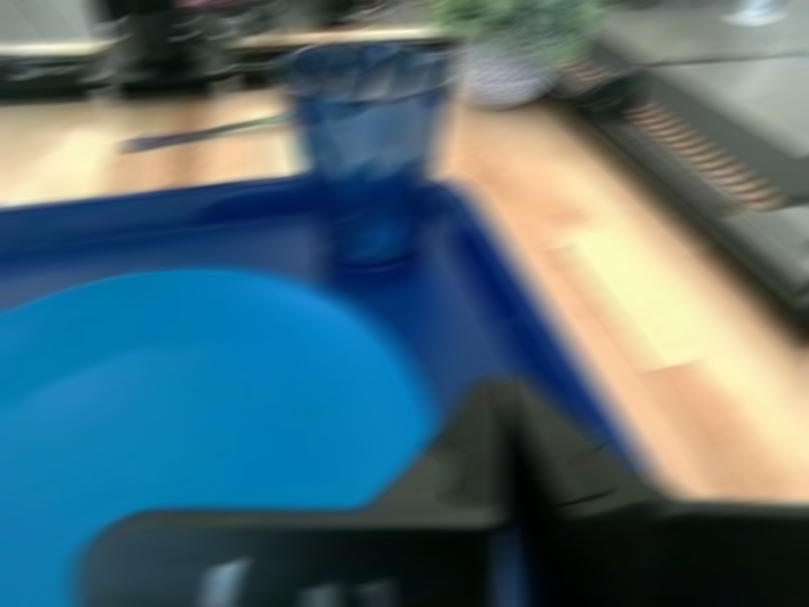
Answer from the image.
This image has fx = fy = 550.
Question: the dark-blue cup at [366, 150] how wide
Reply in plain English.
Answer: The estimated width of the dark-blue cup at [366, 150] is 73 millimeters.

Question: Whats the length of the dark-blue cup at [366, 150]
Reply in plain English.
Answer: End to end, the dark-blue cup at [366, 150] spans about 126 millimeters.

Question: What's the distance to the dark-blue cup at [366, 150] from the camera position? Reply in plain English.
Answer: Along the camera's viewing axis, the dark-blue cup at [366, 150] is 277 millimeters out.

